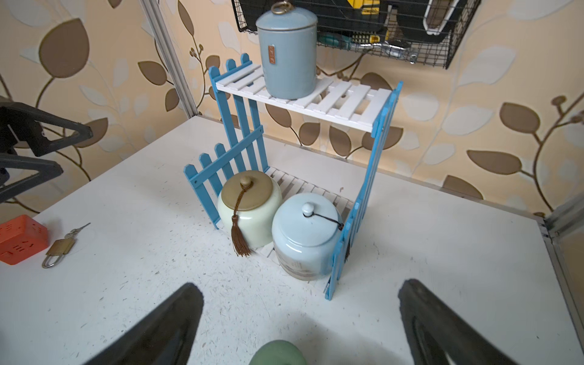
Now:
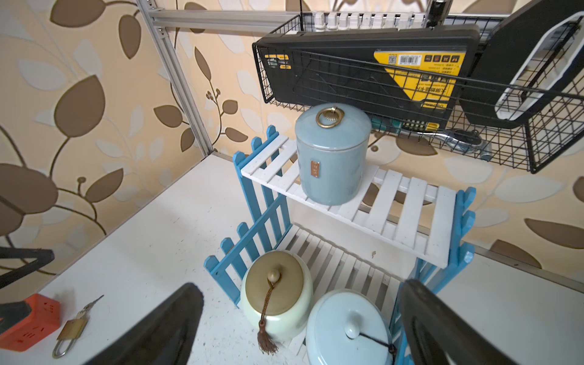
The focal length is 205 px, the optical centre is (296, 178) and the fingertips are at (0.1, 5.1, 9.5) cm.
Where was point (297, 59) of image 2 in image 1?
out of view
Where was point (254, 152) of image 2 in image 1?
[228, 72]
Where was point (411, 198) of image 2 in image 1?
[354, 96]
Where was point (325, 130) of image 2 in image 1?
[277, 16]
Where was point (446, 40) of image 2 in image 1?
out of view
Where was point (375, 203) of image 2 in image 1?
[325, 97]
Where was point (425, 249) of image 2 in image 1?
[357, 119]
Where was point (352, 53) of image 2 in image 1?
out of view
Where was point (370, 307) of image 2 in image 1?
[326, 200]
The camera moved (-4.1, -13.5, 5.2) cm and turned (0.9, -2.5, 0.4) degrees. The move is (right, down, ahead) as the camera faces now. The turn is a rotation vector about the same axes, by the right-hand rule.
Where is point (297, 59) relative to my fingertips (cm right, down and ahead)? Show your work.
Same point in image 1: out of view, so can't triangulate
Depth ≈ 26.4 cm
Right of the camera ≈ 0.1 cm
Down from the camera ≈ -14.3 cm
From the fingertips = (right, down, depth) − fingertips = (0.1, -14.3, 26.4) − (0.1, 5.1, 9.5) = (0.0, -19.4, 16.9) cm
Between the fingers? no
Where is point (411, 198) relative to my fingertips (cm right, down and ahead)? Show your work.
Same point in image 1: (354, 96)
Lens distortion: small, but non-square pixels can throw off triangulation
Depth ≈ 25.2 cm
Right of the camera ≈ 14.1 cm
Down from the camera ≈ 2.3 cm
From the fingertips = (right, down, depth) − fingertips = (14.1, 2.3, 25.2) − (0.1, 5.1, 9.5) = (14.0, -2.8, 15.7) cm
Between the fingers? no
